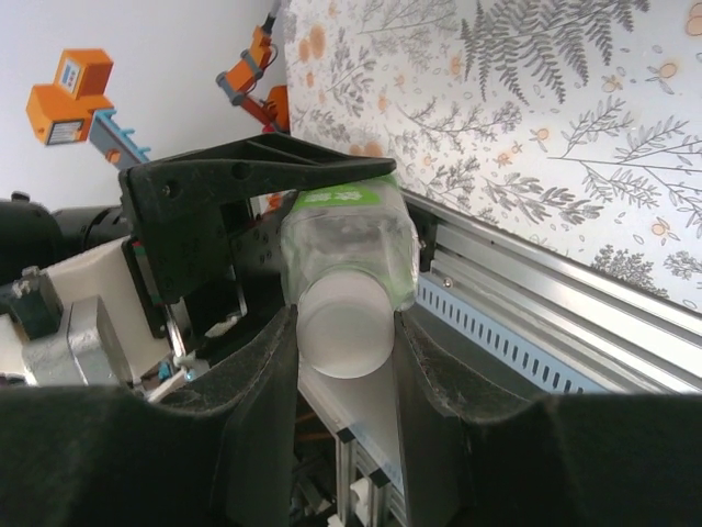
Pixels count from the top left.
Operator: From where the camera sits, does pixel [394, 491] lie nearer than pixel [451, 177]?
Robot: no
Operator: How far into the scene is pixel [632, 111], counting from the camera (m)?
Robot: 0.275 m
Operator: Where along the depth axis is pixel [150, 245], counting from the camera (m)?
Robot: 0.182 m
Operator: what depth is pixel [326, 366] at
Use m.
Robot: 0.140 m
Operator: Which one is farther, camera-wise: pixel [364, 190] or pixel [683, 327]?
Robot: pixel [683, 327]
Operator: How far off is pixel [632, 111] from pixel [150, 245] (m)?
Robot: 0.295 m
